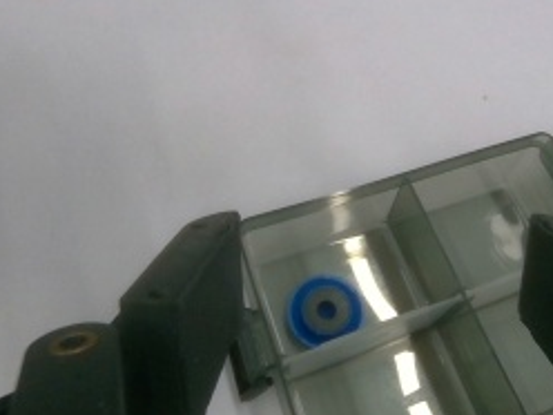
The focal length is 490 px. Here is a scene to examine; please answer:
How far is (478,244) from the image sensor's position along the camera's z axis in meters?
0.21

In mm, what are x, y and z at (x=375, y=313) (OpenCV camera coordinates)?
(40, 43, 193)

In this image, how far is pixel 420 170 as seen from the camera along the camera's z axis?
6.95 inches

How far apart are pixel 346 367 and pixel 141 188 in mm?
116

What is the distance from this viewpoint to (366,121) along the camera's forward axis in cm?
23.7

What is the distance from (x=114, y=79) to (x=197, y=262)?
19.5 cm

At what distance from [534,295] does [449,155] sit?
149 mm

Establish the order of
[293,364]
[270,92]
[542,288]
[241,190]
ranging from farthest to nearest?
[270,92]
[241,190]
[293,364]
[542,288]

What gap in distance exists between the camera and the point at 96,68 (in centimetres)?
25.1

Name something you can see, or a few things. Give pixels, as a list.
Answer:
- blue ring [324,311]

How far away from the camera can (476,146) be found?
23.0 cm

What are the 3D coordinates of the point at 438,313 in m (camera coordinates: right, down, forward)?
(0.057, 0.037, 0.163)

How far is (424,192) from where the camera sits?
192mm

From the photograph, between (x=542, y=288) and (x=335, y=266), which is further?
(x=335, y=266)

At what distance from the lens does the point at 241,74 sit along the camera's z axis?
0.819ft

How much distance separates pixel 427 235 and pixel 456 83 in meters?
0.12

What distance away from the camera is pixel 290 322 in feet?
0.60

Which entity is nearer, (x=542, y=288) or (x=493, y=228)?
(x=542, y=288)
